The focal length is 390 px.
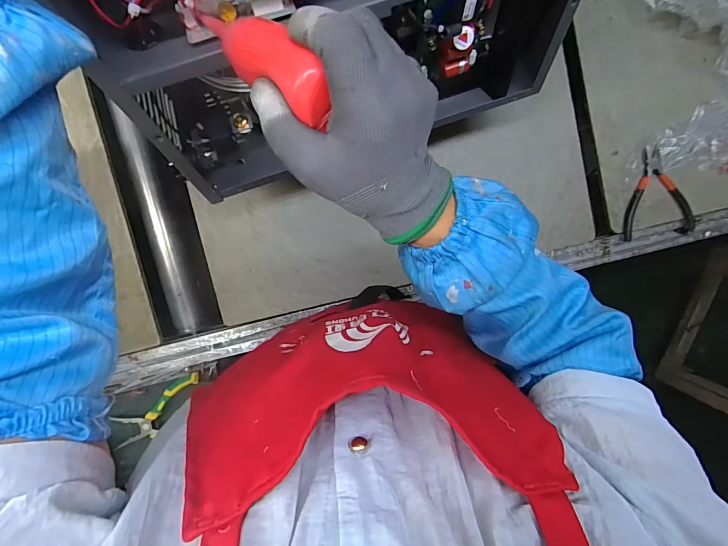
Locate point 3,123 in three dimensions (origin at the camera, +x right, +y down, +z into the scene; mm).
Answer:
(-167, -70, 183)

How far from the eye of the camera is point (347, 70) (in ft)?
0.598

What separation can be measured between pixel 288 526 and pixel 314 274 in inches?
16.89

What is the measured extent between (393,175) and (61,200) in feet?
0.587

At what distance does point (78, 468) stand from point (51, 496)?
0.029 metres

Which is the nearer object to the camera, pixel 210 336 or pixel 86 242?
pixel 86 242

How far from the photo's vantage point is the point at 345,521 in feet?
0.583

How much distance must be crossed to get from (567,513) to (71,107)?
0.736 meters

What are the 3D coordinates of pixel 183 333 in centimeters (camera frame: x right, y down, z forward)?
(-28.3, 9.2, 63.0)

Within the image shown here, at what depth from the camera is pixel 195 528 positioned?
191 mm

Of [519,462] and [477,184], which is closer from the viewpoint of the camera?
[519,462]

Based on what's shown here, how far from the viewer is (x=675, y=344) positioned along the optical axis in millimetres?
1498

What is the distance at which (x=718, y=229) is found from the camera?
0.676 metres

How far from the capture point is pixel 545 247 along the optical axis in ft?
2.062

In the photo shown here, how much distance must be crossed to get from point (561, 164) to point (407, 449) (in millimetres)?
555

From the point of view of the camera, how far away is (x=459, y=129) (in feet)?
1.888

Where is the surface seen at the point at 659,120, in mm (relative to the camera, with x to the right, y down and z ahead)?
(490, -255, 622)

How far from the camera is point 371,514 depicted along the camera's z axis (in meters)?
0.183

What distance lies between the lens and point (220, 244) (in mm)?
595

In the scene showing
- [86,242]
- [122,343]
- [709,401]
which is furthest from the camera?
[709,401]

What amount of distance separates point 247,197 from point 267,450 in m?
0.442

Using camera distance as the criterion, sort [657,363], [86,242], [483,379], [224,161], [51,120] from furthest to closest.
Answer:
[657,363] > [224,161] > [483,379] > [86,242] > [51,120]

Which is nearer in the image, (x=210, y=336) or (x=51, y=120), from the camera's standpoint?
(x=51, y=120)
